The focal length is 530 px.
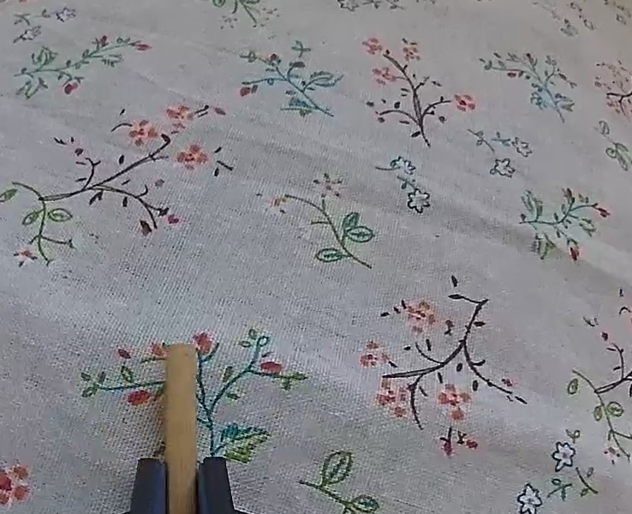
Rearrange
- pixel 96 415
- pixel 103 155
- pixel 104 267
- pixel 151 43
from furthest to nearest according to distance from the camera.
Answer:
pixel 151 43
pixel 103 155
pixel 104 267
pixel 96 415

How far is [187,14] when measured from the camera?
0.208 metres

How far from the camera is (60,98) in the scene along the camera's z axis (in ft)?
0.574

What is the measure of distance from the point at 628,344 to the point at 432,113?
117 millimetres

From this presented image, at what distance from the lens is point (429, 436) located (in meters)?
0.142

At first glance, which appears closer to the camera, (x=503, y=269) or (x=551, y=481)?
(x=551, y=481)

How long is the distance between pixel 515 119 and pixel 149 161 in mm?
155

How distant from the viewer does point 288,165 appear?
17.8cm

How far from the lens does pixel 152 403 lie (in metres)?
0.130

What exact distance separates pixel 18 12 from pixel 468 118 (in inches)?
7.93

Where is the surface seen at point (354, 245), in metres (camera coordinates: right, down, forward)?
(0.012, -0.004, 0.168)

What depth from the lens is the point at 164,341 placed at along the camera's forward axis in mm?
138

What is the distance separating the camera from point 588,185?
8.28 inches

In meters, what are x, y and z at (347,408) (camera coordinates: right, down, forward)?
(0.009, 0.041, 0.140)

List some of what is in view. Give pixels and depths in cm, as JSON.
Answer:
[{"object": "chopstick", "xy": [178, 402], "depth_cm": 12.6}]

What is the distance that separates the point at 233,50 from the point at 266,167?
6.2cm

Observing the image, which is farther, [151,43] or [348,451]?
[151,43]

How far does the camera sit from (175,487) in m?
0.110
